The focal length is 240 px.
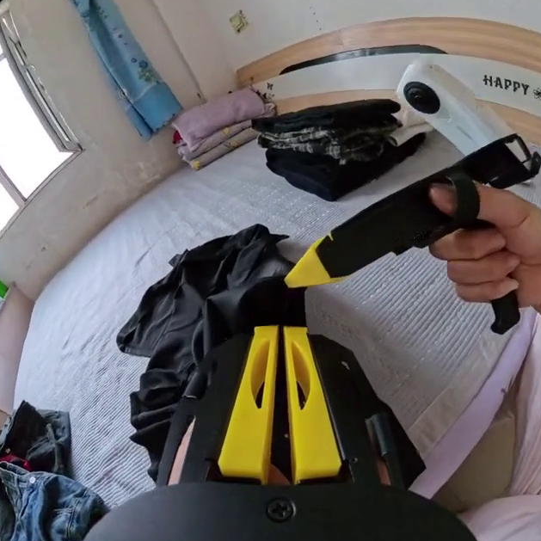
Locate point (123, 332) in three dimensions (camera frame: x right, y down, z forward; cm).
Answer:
(-50.0, 18.6, 71.4)

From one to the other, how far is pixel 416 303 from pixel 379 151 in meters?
0.606

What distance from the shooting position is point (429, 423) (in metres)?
0.269

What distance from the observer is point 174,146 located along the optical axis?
6.876 ft

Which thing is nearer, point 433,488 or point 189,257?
point 433,488

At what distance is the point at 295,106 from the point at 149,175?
1418mm

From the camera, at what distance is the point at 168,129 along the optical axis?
2.000 meters

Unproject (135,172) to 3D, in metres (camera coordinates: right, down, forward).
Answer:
(-1.252, -0.959, 2.026)

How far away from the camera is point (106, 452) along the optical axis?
1.344 ft

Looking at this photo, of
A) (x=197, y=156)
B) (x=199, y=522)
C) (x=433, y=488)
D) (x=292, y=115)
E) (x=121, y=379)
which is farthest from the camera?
(x=197, y=156)

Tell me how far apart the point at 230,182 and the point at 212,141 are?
738 millimetres

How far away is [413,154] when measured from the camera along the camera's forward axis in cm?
88.7

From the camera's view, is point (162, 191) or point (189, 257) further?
point (162, 191)

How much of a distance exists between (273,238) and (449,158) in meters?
0.821

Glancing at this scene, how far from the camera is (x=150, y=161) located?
2059 mm

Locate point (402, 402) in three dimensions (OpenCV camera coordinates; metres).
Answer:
(0.211, 0.202, 0.309)

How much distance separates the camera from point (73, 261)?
5.848 feet

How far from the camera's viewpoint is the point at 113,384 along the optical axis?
0.575m

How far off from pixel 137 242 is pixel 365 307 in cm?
125.5

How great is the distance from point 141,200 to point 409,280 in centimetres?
217.4

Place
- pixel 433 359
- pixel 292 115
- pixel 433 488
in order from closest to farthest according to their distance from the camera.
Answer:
pixel 433 488
pixel 433 359
pixel 292 115

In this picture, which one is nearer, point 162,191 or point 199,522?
point 199,522

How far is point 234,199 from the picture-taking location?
3.648ft
